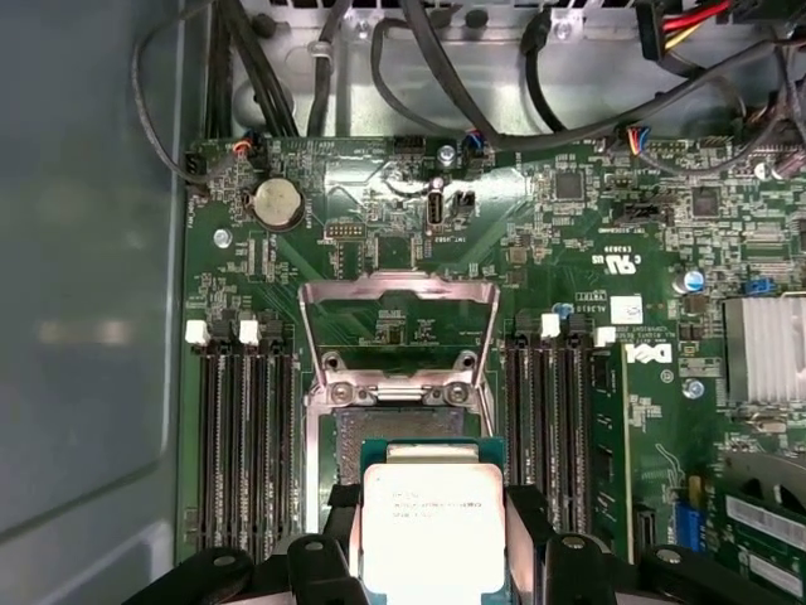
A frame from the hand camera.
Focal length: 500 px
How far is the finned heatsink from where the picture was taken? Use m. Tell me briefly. The depth is 0.194 meters.
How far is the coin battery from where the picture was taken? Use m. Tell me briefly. The depth is 0.204 meters.
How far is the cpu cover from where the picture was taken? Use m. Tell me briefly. The depth is 0.206 meters.
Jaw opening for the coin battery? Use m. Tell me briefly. Best guess: 0.023 meters.
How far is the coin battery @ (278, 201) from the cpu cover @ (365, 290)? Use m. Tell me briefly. Looks like 0.051 meters.
